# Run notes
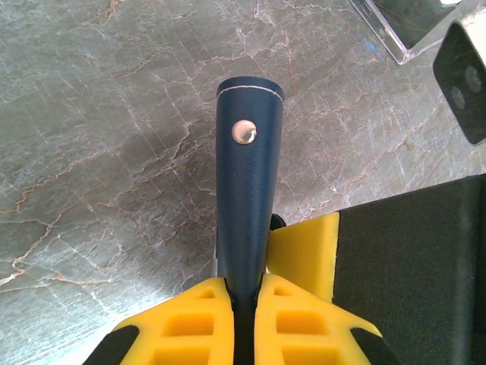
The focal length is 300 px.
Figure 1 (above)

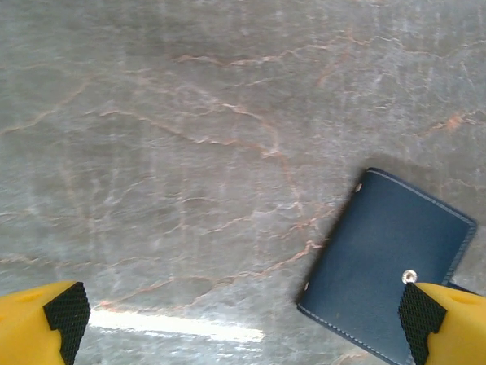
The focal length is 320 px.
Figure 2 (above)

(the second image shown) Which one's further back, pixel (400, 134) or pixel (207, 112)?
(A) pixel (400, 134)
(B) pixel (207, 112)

(A)

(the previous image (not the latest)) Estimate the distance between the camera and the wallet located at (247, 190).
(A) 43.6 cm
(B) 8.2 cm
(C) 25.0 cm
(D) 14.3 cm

(B)

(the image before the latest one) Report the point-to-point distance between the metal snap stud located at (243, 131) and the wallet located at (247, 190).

1.6 cm

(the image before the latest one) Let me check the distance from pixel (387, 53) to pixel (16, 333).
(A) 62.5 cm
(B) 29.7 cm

(B)

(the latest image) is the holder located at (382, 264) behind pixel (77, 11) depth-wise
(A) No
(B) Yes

(B)

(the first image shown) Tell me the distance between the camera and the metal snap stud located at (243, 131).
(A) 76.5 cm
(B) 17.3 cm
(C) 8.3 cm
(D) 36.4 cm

(C)

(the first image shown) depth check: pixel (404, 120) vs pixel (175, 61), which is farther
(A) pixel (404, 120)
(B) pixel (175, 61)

(A)

